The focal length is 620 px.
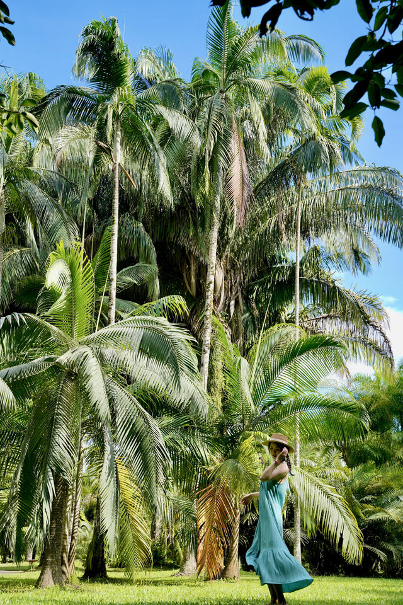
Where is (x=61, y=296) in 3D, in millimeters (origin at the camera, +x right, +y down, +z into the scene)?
(-2408, -103, 10734)

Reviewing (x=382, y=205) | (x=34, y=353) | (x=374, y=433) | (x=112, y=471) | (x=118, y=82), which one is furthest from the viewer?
(x=374, y=433)

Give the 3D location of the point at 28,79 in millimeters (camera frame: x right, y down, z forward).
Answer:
(-5703, -7345, 20609)

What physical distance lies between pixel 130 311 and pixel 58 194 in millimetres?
3816

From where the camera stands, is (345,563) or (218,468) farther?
(345,563)

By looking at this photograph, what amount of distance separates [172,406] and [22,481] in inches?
143

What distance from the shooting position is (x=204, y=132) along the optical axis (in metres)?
15.0

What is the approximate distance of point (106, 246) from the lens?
14008 mm

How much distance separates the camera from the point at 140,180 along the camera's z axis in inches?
725

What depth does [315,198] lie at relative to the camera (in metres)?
19.4

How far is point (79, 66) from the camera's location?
49.0 feet

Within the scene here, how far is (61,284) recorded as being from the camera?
10961 mm

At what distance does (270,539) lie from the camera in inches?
231

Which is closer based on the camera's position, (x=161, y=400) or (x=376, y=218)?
(x=161, y=400)

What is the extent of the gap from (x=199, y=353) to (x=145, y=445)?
24.2ft

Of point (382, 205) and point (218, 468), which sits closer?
point (218, 468)

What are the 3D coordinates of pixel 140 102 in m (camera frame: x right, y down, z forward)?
(-1.42, -4.61, 14.41)

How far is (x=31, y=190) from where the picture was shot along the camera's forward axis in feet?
47.4

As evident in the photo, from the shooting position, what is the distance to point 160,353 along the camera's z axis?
9.96 m

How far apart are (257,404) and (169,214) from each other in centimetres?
841

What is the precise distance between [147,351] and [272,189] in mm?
10033

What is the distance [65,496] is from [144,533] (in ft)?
5.98

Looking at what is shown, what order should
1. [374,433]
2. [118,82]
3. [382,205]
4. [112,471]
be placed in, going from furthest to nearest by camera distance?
[374,433] → [382,205] → [118,82] → [112,471]
